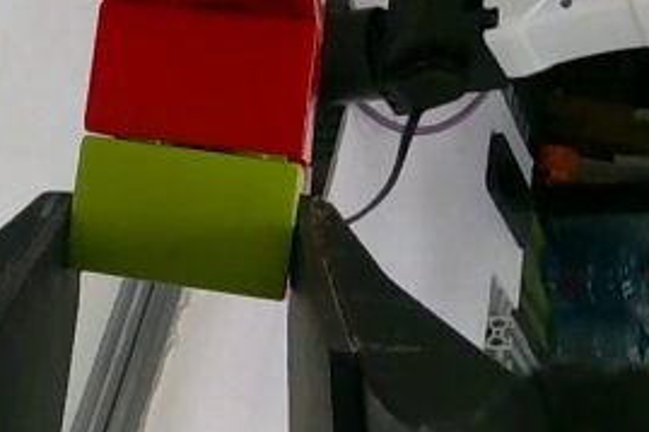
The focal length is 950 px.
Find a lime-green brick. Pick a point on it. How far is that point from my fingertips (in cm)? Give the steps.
Where the fingertips would meet: at (166, 221), depth ≈ 14.9 cm
Lime-green brick: at (182, 216), depth ≈ 13.5 cm
Forward = object depth - fingertip depth = 13.5 - 14.9 = -1.4 cm
Right of the fingertips ≈ 0.3 cm
Down from the fingertips ≈ -0.2 cm
Straight-line distance = √(forward² + right² + down²) = √((-1.4)² + 0.3² + (-0.2)²) = 1.4 cm
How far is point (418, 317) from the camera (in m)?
0.10
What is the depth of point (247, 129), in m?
0.13
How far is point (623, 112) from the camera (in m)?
4.17
